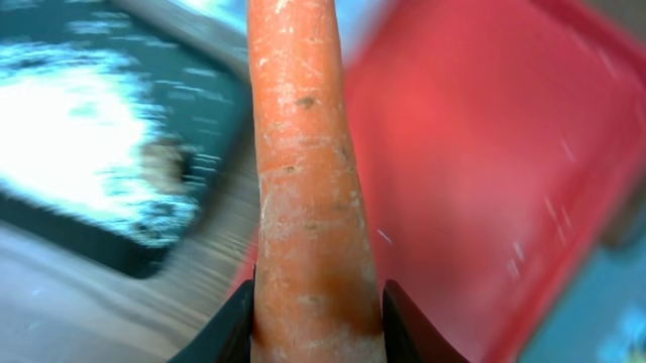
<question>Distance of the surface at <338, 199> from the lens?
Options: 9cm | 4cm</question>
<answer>9cm</answer>
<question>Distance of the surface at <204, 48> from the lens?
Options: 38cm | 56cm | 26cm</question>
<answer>26cm</answer>
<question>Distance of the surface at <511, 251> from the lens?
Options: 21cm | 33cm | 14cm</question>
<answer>33cm</answer>
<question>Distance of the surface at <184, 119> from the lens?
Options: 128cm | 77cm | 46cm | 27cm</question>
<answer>27cm</answer>
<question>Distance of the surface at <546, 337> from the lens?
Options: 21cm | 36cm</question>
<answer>36cm</answer>
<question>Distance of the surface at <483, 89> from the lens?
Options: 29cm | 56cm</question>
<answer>29cm</answer>
